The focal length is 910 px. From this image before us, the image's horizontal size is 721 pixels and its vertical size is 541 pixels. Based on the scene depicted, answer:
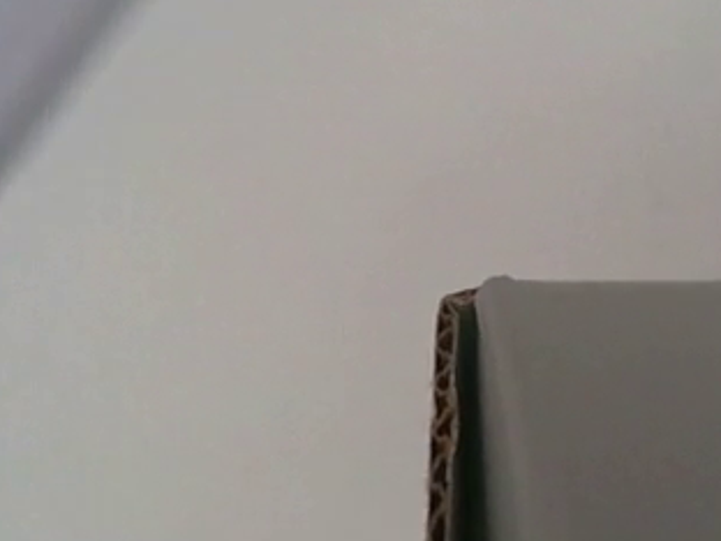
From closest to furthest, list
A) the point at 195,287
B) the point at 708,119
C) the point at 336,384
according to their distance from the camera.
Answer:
the point at 708,119, the point at 336,384, the point at 195,287

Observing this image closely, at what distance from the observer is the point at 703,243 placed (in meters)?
0.24

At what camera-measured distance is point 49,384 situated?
412 mm

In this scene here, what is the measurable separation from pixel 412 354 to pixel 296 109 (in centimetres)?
10.4

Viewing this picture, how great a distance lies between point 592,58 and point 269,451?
17.5cm

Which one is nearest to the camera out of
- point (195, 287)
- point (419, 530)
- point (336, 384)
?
point (419, 530)

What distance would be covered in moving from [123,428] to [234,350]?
6.9 cm

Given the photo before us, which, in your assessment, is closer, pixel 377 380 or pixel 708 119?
pixel 708 119

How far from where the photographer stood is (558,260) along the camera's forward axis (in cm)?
26.8

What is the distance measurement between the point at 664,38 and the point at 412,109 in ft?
0.29

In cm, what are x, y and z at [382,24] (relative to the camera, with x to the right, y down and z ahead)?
(0.9, -8.4, 32.1)

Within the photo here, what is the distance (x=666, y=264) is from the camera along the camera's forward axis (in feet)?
0.81

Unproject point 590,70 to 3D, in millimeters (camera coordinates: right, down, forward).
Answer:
(69, -60, 270)

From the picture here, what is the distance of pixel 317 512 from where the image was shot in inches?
12.32

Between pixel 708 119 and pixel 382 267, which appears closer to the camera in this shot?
pixel 708 119

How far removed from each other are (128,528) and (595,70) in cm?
25.2

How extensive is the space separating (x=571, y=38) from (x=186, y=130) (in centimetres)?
16.7

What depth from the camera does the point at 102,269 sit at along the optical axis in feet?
1.31

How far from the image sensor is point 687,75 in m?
0.25

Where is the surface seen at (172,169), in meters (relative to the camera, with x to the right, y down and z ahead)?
(-0.073, -0.039, 0.378)

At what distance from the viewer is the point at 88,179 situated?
41.1 cm

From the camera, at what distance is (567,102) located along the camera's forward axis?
0.27 m

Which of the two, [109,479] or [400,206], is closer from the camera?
[400,206]
